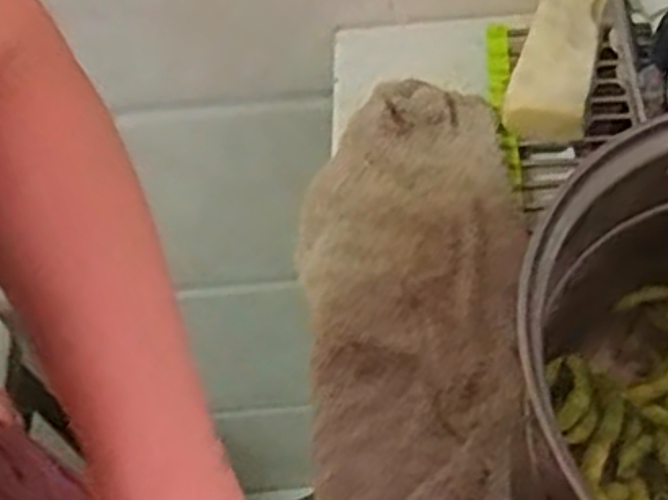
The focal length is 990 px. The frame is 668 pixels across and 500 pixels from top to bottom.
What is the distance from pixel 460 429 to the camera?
0.535 m

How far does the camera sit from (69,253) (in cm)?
34.8

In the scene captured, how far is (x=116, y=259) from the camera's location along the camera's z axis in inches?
13.90

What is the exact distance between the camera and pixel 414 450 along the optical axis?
523 mm

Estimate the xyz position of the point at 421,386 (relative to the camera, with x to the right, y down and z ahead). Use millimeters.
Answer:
(49, 76, 550)

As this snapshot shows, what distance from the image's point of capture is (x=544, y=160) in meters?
0.651

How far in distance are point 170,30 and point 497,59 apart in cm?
24.2

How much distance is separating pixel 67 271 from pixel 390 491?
0.233 meters

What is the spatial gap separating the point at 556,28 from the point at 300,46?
8.01 inches

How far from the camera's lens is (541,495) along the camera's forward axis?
39.5 cm

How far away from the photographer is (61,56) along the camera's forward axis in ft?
1.251

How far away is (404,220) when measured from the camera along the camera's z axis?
62.6cm

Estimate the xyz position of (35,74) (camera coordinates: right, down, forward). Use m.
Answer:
(-0.101, -0.061, 0.364)

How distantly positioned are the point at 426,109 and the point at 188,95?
0.210m

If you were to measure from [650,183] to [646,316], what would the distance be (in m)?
0.094

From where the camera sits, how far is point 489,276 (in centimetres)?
59.3

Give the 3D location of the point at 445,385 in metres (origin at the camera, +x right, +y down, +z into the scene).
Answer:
(0.063, 0.075, 0.548)
